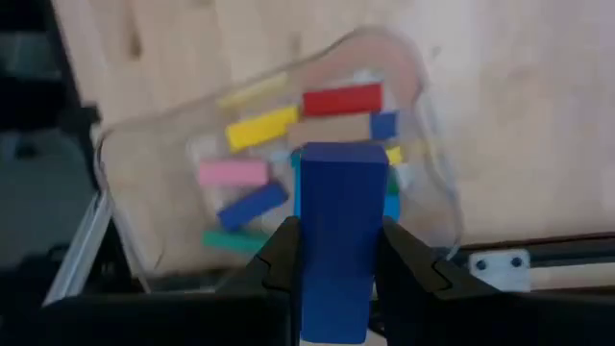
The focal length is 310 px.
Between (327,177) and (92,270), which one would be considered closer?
(327,177)

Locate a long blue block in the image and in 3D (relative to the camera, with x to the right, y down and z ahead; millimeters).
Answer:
(338, 231), at (9, 17, 93)

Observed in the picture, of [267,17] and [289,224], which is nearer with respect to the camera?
[289,224]

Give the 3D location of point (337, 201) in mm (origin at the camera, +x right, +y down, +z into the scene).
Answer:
(9, 8, 90)

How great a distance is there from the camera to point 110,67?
0.343 m

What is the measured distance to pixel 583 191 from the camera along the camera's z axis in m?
0.287

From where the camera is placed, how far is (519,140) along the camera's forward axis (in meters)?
0.288

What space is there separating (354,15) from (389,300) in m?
0.279

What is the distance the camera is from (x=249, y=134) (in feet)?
1.050

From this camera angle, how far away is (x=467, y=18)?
0.908 ft

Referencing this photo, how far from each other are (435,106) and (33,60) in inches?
17.47

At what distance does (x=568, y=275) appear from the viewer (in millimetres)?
299

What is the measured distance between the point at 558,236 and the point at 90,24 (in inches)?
20.94

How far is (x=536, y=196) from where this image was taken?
0.295 m

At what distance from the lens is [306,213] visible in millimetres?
92

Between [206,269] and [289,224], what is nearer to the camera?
[289,224]

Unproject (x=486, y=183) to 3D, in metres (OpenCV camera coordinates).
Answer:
(0.173, 0.008, 0.300)

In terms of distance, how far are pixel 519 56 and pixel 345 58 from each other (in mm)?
155
